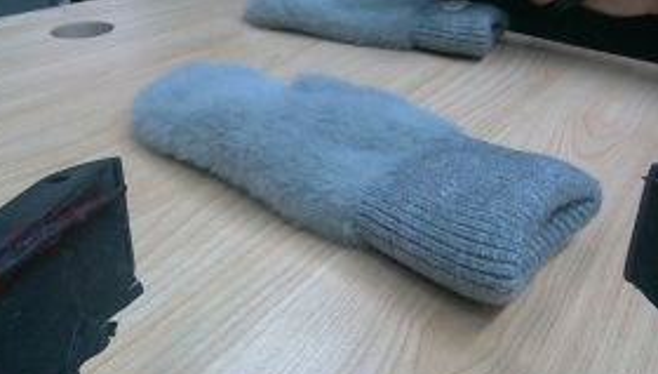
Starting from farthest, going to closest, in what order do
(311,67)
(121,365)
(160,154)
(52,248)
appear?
(311,67) > (160,154) > (121,365) > (52,248)

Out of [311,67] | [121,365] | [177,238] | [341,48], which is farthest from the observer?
[341,48]

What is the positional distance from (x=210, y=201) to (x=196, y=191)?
1.1 cm

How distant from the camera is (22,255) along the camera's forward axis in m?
0.062

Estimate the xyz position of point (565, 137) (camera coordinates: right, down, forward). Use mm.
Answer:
(134, -28, 286)

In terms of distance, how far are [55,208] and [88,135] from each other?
0.222 m

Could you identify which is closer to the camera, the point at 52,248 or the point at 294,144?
the point at 52,248

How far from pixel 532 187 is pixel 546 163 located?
0.66 inches

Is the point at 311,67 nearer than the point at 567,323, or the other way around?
the point at 567,323

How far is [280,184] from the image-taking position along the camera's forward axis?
210 millimetres

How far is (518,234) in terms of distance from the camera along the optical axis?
16.1 cm

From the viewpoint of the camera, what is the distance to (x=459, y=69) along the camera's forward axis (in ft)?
1.214

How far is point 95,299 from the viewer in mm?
79

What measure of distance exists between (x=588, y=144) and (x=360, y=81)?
146 mm

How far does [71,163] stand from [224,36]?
8.16 inches

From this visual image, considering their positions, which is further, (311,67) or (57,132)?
(311,67)

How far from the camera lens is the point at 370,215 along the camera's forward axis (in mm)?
189

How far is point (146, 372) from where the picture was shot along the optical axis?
15.1cm

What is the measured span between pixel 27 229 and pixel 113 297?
0.024 m

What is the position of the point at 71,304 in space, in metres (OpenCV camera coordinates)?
(-0.036, 0.017, 0.073)

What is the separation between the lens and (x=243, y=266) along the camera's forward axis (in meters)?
0.191

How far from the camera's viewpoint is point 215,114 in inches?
9.13

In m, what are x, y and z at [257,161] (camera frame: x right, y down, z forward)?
(-0.031, -0.011, 0.218)
